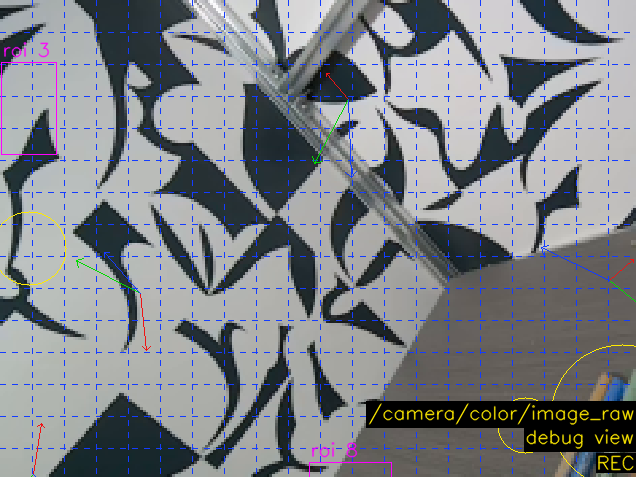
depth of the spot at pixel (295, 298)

83.4 cm.

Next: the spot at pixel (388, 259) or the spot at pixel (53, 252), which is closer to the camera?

The spot at pixel (53, 252).

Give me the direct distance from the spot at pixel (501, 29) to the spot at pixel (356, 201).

39.5 cm.

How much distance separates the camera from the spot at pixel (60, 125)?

76.2 cm.

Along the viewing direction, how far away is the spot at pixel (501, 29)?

58.1 cm.

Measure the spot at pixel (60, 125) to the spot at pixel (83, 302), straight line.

22.1 cm.

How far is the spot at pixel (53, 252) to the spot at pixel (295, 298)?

32.3 cm.

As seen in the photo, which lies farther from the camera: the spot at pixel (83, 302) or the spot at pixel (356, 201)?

The spot at pixel (356, 201).

